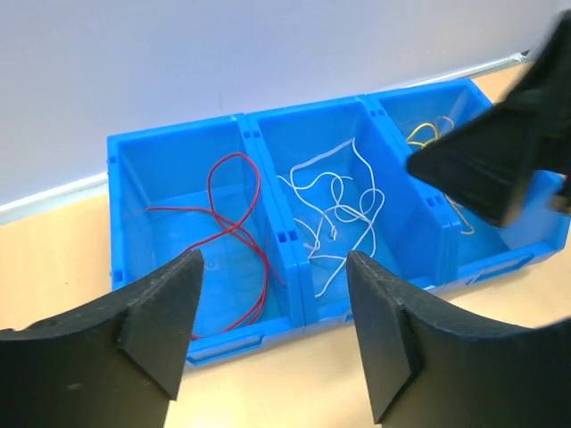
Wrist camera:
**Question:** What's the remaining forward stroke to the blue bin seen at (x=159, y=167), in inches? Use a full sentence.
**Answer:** Counting only the direction the gripper points, the blue bin seen at (x=159, y=167) is ahead of the jaw tips by 9.0 inches.

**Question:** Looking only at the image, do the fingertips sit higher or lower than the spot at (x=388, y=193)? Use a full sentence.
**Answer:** The fingertips are lower in the image.

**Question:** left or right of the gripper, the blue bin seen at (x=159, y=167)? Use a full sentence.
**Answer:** Measured against the claw, the blue bin seen at (x=159, y=167) lies left.

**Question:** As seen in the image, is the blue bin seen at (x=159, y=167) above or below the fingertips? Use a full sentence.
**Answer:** In the image, the blue bin seen at (x=159, y=167) is above the fingertips.

